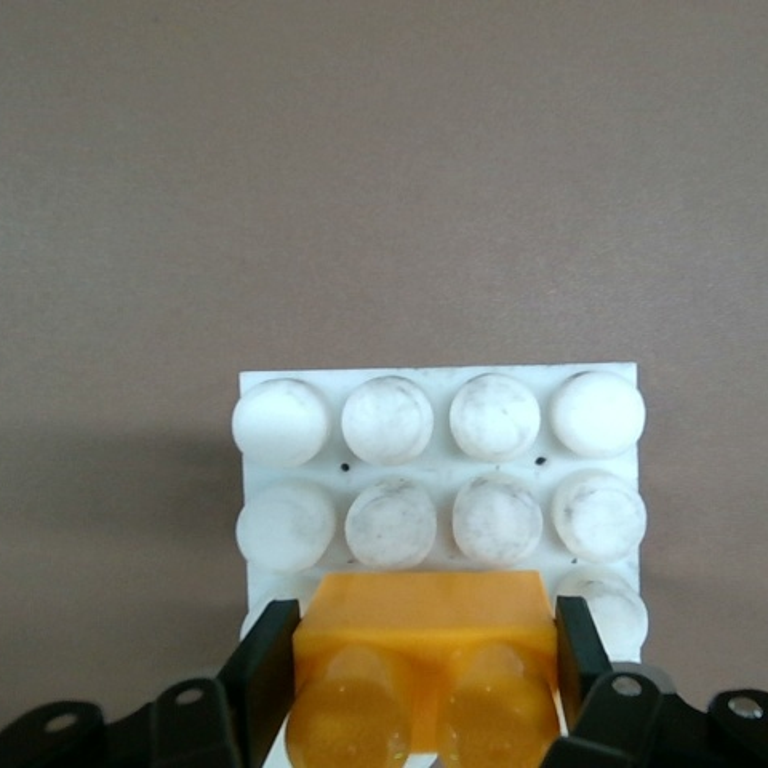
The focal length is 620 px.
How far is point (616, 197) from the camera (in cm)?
20.5
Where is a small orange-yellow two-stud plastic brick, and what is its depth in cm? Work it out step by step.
Position in the image: (415, 663)
Edge pixels: (296, 669), (554, 669)
Apparent size = 554 - 296 = 258 px
Physical size ≈ 5.8 cm
Distance = focal length * physical size / apparent size = 620 * 5.8 / 258 = 13.9 cm
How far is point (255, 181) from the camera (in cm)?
19.9
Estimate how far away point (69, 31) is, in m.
0.20
